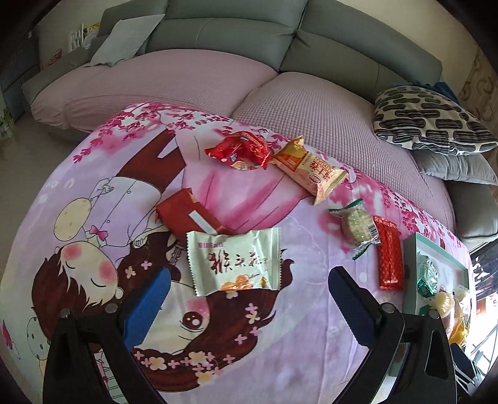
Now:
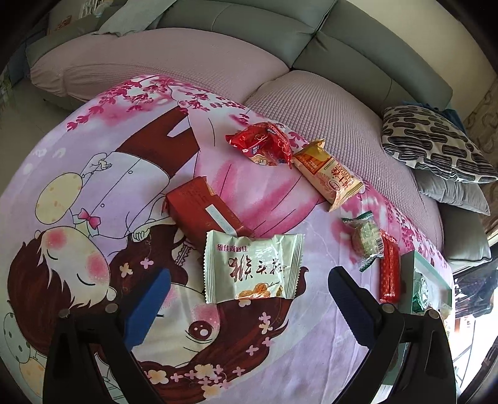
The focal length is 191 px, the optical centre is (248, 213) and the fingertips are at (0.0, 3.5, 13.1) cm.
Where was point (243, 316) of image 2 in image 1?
[230, 307]
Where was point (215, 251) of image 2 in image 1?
[196, 248]
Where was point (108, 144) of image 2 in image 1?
[109, 171]
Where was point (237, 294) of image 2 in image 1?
[220, 285]
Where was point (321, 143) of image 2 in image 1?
[299, 140]
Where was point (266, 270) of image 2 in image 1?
[245, 263]
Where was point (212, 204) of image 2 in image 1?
[195, 210]
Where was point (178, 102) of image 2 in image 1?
[166, 125]
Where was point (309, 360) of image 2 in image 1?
[301, 350]
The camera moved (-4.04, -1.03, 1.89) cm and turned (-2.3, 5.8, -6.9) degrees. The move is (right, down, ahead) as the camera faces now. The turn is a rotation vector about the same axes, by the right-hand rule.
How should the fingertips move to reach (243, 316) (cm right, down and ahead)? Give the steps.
Same point in image 1: (230, 307)
Lens distortion: large, but it mostly cancels out here
With the camera's turn undone = (230, 307) rotated by (2.3, -5.8, 6.9) degrees = (200, 295)
Shift in x = 200 - 243 = -43 px
Pixels from centre = 200 - 248 = -48 px
Depth = (focal length · move right - pixels from centre · move ahead) / shift = (191 · (-4.04) - (-48) · 1.89) / (-43) = (-771.64 - (-90.72)) / (-43) = -680.92 / (-43) = 15.8 cm
Right of the camera ≈ -0.4 cm
Down from the camera ≈ 9.4 cm
Offset = (right, down, depth) - fingertips = (-0.4, 9.4, 15.8) - (0.0, 3.5, 13.1) = (-0.4, 5.9, 2.7) cm
Between the fingers? no
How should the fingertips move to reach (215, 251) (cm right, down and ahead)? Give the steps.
Same point in image 1: (196, 248)
Lens distortion: small
With the camera's turn undone = (196, 248) rotated by (2.3, -5.8, 6.9) degrees = (171, 233)
Shift in x = 171 - 215 = -44 px
Pixels from centre = 171 - 248 = -77 px
Depth = (focal length · move right - pixels from centre · move ahead) / shift = (191 · (-4.04) - (-77) · 1.89) / (-44) = (-771.64 - (-145.53)) / (-44) = -626.11 / (-44) = 14.2 cm
Right of the camera = (x - centre x) · depth / focal length = (215 - 248) · 14.2 / 191 = -2.5 cm
Down from the camera = (y - centre y) · depth / focal length = (251 - 213) · 14.2 / 191 = 2.8 cm
Offset = (right, down, depth) - fingertips = (-2.5, 2.8, 14.2) - (0.0, 3.5, 13.1) = (-2.5, -0.7, 1.1) cm
Between the fingers? maybe
